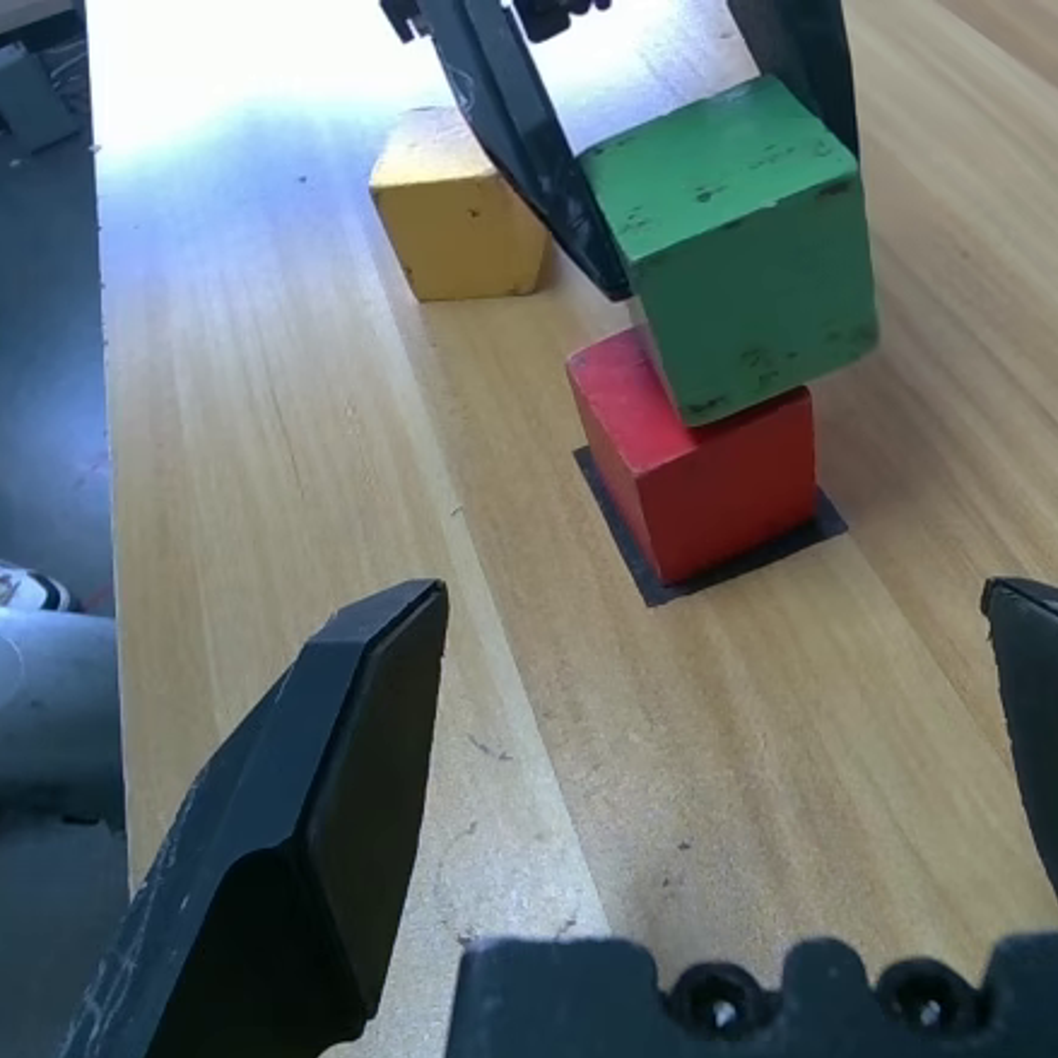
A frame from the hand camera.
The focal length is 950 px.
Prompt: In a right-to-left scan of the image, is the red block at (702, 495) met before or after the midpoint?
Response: before

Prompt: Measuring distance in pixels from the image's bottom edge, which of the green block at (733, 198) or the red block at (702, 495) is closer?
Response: the red block

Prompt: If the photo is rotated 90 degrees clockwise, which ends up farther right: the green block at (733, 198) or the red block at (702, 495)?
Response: the green block

